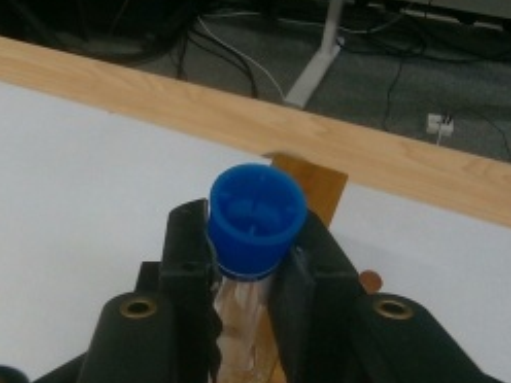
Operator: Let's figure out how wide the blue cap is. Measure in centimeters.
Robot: About 1.8 cm.
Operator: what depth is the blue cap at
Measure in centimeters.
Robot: About 9.7 cm.
